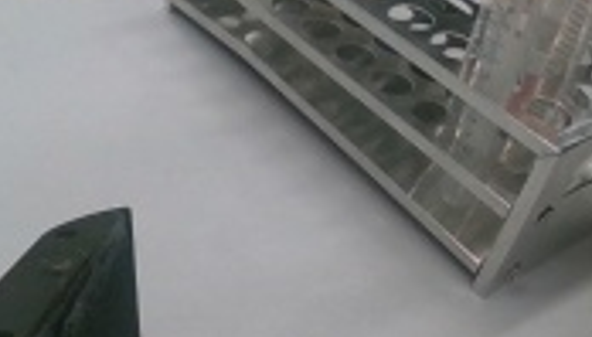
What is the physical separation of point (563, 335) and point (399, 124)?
104mm

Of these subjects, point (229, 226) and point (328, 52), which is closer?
point (229, 226)

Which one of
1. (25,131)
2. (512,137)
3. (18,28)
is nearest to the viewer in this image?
(512,137)

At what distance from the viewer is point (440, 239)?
29.9cm

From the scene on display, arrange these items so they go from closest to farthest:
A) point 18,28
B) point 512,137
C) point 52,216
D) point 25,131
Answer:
point 512,137, point 52,216, point 25,131, point 18,28

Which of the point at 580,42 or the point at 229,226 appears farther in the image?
the point at 229,226

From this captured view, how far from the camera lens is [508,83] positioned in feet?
0.885

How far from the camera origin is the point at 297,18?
345mm

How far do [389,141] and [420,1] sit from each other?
0.058m

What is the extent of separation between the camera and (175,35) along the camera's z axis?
405 mm

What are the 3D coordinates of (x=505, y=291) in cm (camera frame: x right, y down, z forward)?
(8.4, 5.0, 29.4)

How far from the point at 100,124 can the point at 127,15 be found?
100mm

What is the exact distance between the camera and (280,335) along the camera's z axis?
25.7 cm

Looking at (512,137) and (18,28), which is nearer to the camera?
(512,137)

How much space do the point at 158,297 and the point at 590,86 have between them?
0.180m

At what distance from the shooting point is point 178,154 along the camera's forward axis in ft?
1.073

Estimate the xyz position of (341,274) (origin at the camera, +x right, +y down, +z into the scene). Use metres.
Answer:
(0.018, 0.042, 0.287)

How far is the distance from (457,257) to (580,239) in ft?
0.227

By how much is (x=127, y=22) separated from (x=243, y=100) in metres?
0.087

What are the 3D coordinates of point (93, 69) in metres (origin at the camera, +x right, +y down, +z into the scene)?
(-0.098, -0.047, 0.367)

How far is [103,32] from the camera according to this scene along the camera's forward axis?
0.394 metres

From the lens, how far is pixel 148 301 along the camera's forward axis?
0.850 ft

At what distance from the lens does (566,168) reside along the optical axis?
0.259 metres
